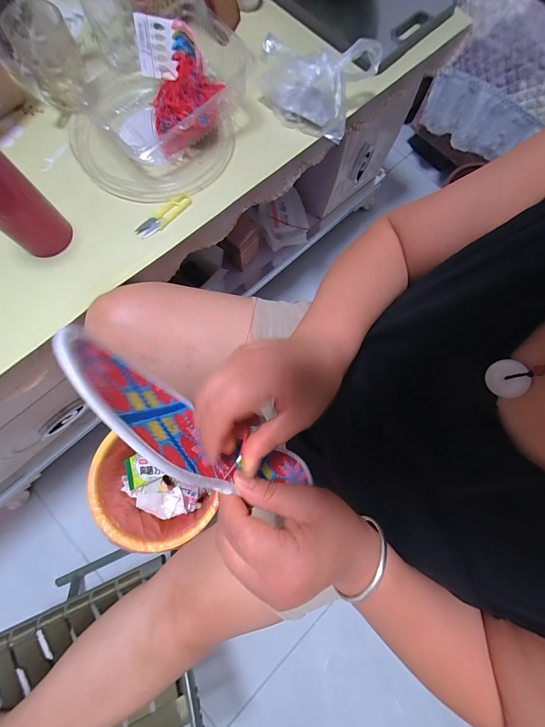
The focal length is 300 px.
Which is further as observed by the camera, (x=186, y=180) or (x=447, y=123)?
(x=447, y=123)

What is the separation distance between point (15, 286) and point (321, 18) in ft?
2.383

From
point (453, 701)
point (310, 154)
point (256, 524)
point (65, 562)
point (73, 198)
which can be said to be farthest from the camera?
point (65, 562)

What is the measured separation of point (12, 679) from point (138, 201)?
0.833m

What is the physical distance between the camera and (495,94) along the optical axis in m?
0.798

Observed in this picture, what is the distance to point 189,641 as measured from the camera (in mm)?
430

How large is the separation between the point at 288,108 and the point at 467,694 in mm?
726

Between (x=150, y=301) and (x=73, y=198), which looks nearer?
(x=150, y=301)

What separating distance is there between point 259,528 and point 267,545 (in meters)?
0.011

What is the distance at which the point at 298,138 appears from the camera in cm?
47.8

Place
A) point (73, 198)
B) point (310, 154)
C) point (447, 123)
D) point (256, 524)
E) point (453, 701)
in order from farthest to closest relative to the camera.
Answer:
point (447, 123), point (310, 154), point (73, 198), point (453, 701), point (256, 524)

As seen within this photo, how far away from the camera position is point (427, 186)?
1.150 meters

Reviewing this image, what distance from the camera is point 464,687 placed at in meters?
0.231

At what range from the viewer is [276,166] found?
18.25 inches

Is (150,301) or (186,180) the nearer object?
(150,301)

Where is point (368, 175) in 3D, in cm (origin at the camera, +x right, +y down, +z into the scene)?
(28.5, -56.0, 87.5)

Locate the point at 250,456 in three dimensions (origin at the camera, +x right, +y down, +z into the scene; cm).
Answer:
(-1.5, 6.4, 20.3)

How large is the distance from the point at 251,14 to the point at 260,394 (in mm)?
788

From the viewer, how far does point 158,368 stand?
376 mm

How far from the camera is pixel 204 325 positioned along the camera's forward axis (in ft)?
1.239

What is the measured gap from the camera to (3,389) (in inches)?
15.94

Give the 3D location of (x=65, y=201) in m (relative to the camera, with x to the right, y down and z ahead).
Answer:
(-0.302, -0.237, 0.435)

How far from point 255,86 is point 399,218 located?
356mm
